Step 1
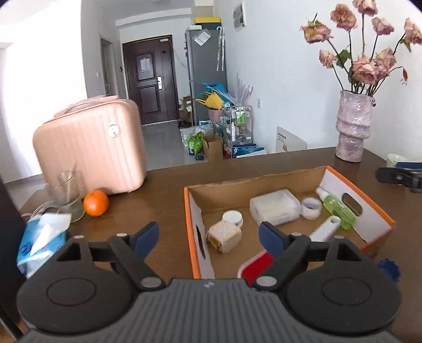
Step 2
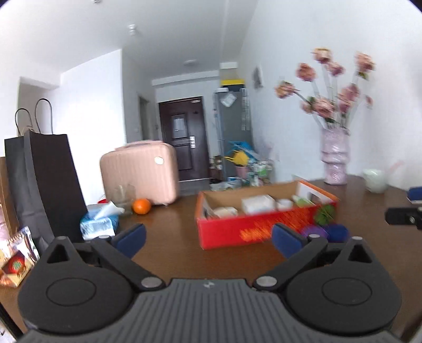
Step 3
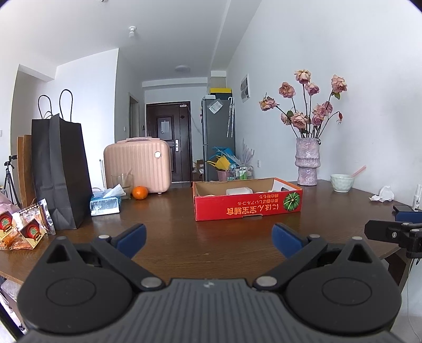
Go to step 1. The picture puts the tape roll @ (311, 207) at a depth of 35.5 centimeters.
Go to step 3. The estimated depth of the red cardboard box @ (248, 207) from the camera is 53.1 centimeters.
